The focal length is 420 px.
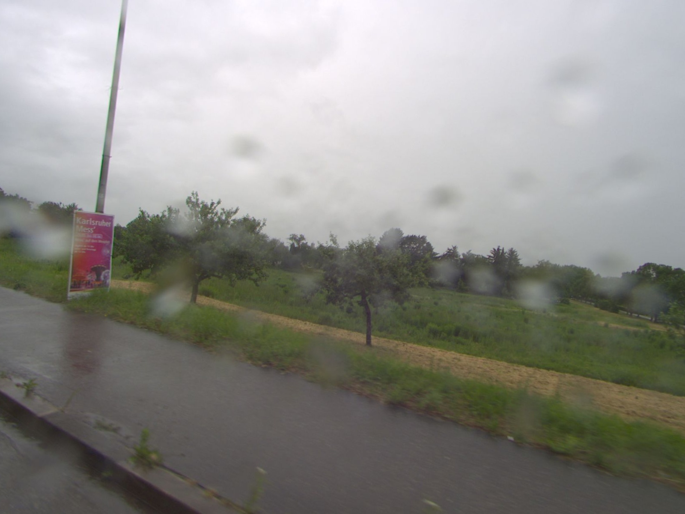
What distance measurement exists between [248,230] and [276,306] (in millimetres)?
13959

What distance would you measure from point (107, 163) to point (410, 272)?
14511 mm

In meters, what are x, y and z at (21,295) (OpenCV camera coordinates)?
(-6.07, 0.70, 8.01)

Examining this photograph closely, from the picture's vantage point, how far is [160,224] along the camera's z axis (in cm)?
2226

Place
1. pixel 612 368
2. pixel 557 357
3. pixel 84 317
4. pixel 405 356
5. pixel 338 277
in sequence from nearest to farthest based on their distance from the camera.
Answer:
pixel 84 317 < pixel 405 356 < pixel 338 277 < pixel 612 368 < pixel 557 357

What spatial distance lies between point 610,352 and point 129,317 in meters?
33.9

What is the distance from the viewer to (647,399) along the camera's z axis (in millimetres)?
17512

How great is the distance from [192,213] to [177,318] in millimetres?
20824

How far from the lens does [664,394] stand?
20465 mm

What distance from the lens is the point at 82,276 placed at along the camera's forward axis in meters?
7.84

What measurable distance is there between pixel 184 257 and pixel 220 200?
15.2ft

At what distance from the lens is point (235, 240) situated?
23.2 meters

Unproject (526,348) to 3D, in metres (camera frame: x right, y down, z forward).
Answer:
(12.75, 6.10, 29.00)

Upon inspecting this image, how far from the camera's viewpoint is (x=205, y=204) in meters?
24.8

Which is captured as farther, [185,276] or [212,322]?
[185,276]

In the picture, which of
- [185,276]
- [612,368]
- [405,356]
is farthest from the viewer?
[612,368]

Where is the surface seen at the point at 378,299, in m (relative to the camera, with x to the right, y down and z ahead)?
(1.52, 1.73, 17.95)

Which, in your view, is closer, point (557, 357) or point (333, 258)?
point (333, 258)

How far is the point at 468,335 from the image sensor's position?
107 feet

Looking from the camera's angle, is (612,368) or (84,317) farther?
(612,368)

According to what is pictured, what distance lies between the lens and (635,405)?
15.1 meters

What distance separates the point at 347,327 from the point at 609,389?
55.7 ft

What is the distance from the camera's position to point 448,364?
58.5ft
